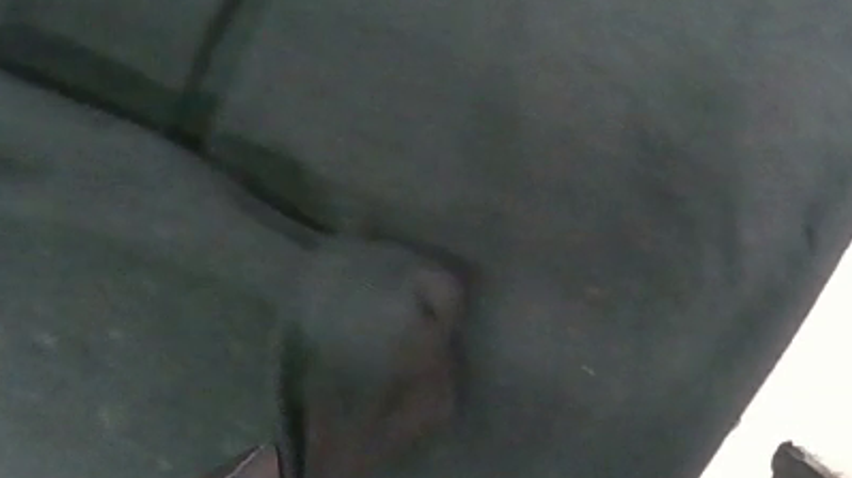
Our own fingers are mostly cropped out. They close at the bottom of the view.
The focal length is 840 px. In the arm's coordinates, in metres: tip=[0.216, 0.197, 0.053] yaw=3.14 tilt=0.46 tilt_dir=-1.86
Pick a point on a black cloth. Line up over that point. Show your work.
Black cloth: pixel (620, 80)
Where the gripper would land: (503, 364)
Offset right in the image ≈ 0.024 m
Offset up in the image ≈ 0.061 m
Image right, in the arm's axes = (cos(yaw), sin(yaw)) = (cos(3.14), sin(3.14)) = (-1.000, 0.002)
Image up, in the arm's axes = (-sin(yaw), cos(yaw)) = (-0.002, -1.000)
Move = offset right * image right + offset up * image up = 0.024 * (-1.000, 0.002) + 0.061 * (-0.002, -1.000) = (-0.024, -0.061) m
Goal = tip + move = (0.216, 0.197) + (-0.024, -0.061) = (0.192, 0.136) m
Distance to move = sqrt((-0.024)^2 + (-0.061)^2) = 0.066 m
Lined up already (within 0.02 m)? 0.066 >= 0.02, so no
